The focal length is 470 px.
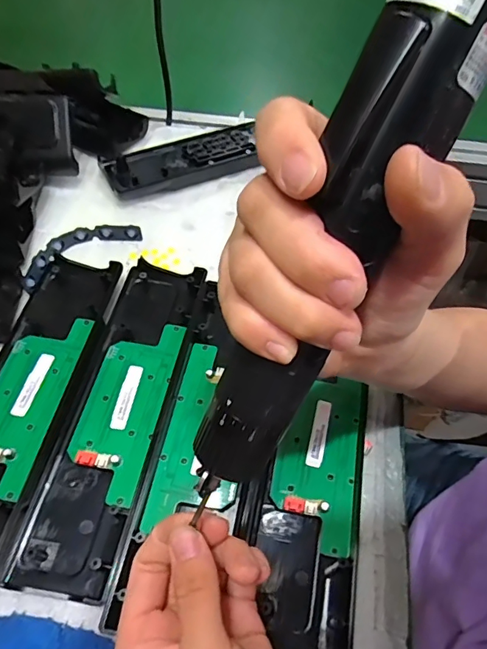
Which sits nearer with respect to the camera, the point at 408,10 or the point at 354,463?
the point at 408,10

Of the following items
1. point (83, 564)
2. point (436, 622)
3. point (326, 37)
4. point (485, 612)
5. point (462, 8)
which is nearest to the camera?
point (462, 8)

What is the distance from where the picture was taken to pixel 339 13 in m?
0.93

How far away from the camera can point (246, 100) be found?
127.1 cm

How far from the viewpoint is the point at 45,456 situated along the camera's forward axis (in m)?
0.32

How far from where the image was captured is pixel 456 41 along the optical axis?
0.12 meters

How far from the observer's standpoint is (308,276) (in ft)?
0.47

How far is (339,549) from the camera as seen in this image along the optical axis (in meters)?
0.28

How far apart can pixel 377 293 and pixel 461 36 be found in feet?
0.27

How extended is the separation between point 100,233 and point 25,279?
0.248 ft

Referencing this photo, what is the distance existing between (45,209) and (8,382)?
0.631ft

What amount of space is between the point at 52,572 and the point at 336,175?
0.28 metres

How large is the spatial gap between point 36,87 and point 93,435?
354 millimetres

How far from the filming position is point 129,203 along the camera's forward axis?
0.46 m

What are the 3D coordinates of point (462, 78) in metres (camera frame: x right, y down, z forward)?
(0.062, -0.069, 0.129)

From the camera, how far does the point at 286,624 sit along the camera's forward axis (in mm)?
264

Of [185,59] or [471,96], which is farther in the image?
[185,59]

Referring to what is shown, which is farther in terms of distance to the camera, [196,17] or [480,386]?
[196,17]

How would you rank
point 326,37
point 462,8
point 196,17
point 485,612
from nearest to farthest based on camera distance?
point 462,8
point 485,612
point 326,37
point 196,17

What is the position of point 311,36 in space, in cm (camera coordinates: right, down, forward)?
(15.1, -62.0, 102.2)

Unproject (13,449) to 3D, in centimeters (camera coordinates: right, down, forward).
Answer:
(-15.2, 8.3, 32.0)

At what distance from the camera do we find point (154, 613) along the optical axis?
0.712ft

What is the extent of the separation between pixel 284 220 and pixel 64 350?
270 millimetres
